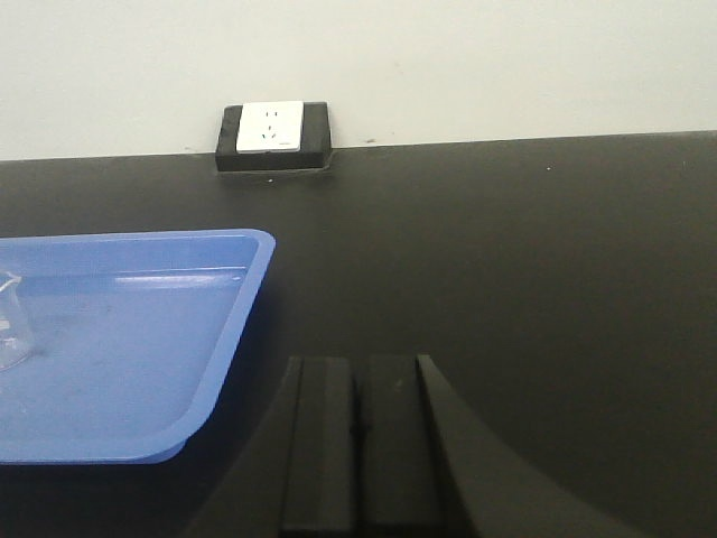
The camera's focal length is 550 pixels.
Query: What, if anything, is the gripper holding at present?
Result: The gripper is not holding anything.
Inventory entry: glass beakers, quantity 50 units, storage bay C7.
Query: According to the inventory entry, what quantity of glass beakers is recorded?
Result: The recorded quantity of glass beakers is 50 units.
Query: Need depth of point 369,479 from the camera.
Result: It's 3.3 inches away.
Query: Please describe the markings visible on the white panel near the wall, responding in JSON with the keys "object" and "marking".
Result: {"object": "white panel", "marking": "small dark socket slots"}
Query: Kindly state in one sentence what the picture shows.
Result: The picture shows a dark tabletop against a pale wall, with a blue tray containing a clear beaker on the left, a power outlet at the back, and dark gripper fingers in the foreground.
Query: Quick check: how far is the blue tray @ 124,337 from point 128,240?
Result: Looks like 4.5 inches.
Query: Could you estimate how far point 373,351 is from the camera?
Result: Roughly 15.4 inches from the viewpoint.
